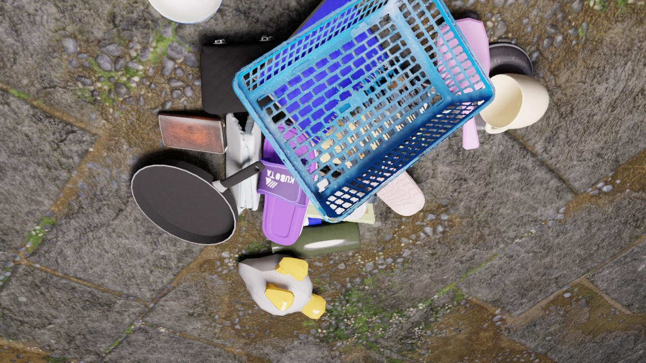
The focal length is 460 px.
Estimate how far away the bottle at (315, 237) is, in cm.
109.0
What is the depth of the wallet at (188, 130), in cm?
86.6
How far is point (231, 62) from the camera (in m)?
0.751
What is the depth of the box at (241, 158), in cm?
89.8
